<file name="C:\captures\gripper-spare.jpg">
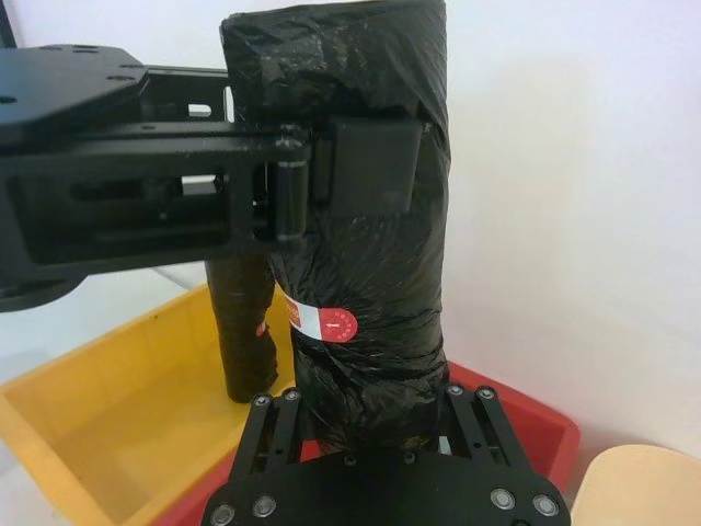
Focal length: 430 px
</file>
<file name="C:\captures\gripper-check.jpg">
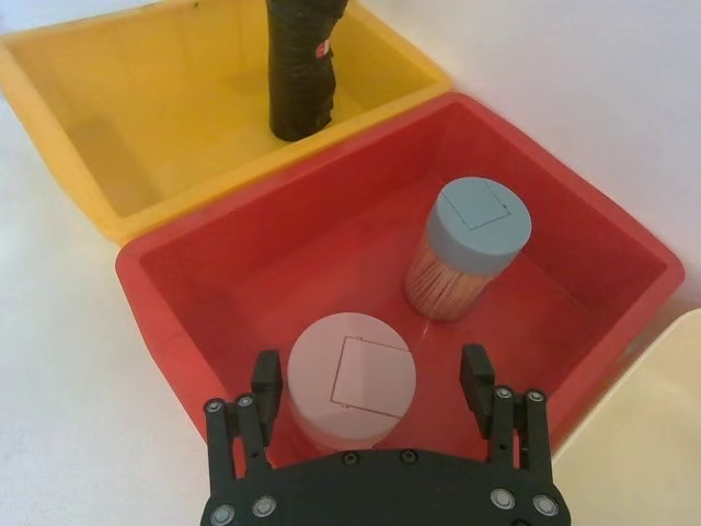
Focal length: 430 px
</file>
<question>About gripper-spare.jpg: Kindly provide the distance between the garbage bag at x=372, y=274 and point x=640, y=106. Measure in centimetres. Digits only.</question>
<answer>21.6</answer>
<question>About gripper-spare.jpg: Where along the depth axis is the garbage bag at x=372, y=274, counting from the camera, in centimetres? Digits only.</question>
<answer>9.7</answer>
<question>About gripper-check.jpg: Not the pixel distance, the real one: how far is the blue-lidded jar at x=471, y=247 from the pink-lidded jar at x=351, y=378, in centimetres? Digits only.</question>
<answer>8.6</answer>
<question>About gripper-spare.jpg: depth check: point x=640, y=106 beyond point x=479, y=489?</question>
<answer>Yes.</answer>
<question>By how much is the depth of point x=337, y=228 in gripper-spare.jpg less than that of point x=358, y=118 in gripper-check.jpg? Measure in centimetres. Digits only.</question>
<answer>17.4</answer>
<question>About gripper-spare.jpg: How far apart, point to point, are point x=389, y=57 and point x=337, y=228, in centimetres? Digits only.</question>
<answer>3.3</answer>
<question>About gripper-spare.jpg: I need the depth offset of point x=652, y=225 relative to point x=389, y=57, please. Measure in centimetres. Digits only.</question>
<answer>17.3</answer>
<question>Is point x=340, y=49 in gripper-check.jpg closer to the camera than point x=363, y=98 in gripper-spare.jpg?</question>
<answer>No.</answer>
